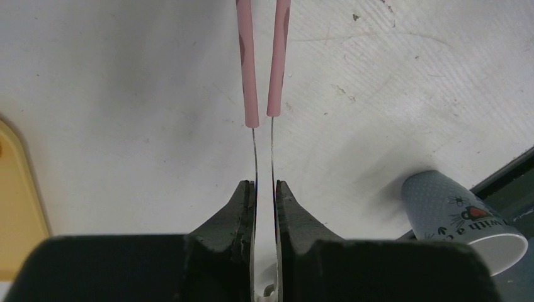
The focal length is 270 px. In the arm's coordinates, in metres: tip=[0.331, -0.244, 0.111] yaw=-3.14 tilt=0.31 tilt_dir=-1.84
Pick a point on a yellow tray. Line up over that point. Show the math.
Yellow tray: pixel (22, 224)
Going straight down, the gripper lands at: (260, 116)
Error right in the image ≈ -0.236 m
Error up in the image ≈ -0.108 m
Image right, in the arm's axes = (cos(yaw), sin(yaw)) = (cos(-3.14), sin(-3.14)) = (-1.000, -0.002)
Image up, in the arm's axes = (-sin(yaw), cos(yaw)) = (0.002, -1.000)
Move = error right × image right + error up × image up = -0.236 × (-1.000, -0.002) + (-0.108) × (0.002, -1.000) = (0.236, 0.108) m
New position = tip + move = (0.331, -0.244) + (0.236, 0.108) = (0.567, -0.136) m
Distance to move = √(0.236² + 0.108²) = 0.260 m
Lined up before the move (within 0.02 m)? 0.260 ≥ 0.02, so no
